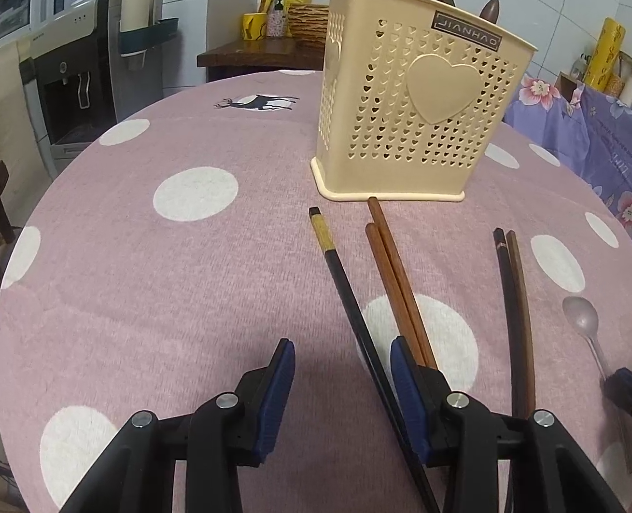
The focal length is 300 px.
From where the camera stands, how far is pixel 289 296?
15.9 cm

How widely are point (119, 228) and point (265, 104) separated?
0.821 ft

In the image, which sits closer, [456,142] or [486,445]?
[486,445]

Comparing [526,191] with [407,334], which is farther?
[526,191]

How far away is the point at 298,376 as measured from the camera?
129 millimetres

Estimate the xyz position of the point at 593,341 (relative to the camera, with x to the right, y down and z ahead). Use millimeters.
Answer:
(214, 64, 147)

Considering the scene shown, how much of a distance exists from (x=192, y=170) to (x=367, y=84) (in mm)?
159

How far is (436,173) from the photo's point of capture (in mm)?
213

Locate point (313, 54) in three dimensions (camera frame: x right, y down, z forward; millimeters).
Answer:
(-18, -520, 634)

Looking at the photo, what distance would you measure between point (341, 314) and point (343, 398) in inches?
1.79

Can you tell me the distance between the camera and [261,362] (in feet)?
0.43

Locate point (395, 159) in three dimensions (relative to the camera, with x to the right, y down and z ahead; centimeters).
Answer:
(5.6, -7.0, 19.9)

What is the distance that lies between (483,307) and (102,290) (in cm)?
23.8

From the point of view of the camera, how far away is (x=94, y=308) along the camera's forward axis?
0.453 ft

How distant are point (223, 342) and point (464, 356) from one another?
127 mm

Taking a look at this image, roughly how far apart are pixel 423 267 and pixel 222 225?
0.13 m

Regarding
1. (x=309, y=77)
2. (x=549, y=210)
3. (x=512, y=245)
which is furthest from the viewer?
(x=309, y=77)

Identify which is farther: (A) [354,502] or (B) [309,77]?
(B) [309,77]

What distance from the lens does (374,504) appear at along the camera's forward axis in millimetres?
90

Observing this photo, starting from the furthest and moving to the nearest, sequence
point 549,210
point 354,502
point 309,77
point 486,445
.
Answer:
point 309,77, point 549,210, point 354,502, point 486,445

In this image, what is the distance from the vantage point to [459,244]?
0.20 m

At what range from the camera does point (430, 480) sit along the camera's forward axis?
0.317ft

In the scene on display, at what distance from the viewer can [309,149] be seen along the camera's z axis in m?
0.27
